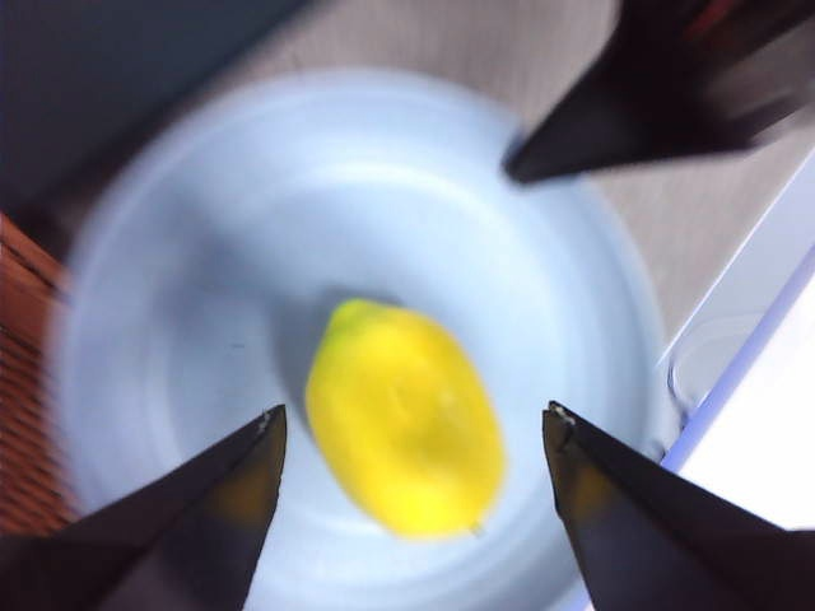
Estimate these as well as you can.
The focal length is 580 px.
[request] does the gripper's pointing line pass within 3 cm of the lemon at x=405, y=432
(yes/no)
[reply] no
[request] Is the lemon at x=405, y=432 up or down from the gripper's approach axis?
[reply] down
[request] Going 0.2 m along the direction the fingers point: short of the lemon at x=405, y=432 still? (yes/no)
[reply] no
